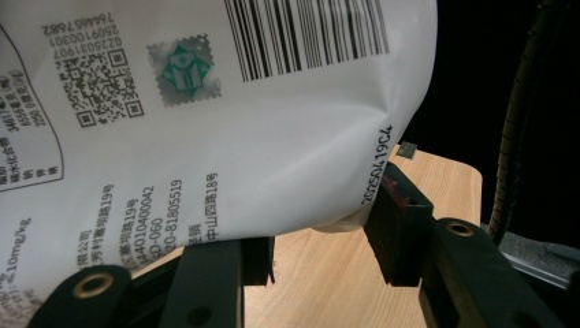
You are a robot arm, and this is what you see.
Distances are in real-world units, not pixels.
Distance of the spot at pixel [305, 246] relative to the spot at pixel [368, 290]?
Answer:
58 millimeters.
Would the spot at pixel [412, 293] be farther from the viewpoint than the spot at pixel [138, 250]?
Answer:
Yep.
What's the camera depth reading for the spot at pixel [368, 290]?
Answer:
209 millimeters.
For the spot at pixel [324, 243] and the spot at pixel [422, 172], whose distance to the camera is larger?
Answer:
The spot at pixel [422, 172].
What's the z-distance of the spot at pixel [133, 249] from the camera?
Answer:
62 millimeters.
